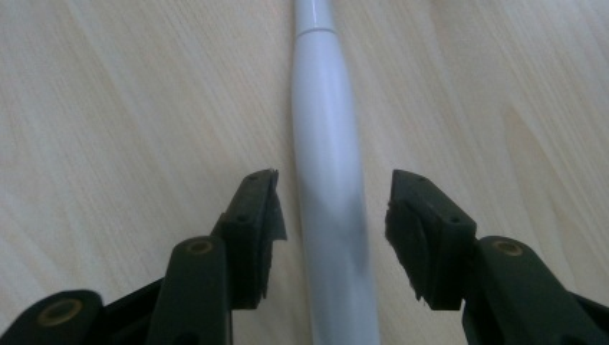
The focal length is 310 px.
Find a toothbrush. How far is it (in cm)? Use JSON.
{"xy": [326, 145], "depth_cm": 12.1}
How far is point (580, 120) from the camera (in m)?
0.155
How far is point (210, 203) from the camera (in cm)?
13.1
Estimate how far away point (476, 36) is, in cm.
14.8
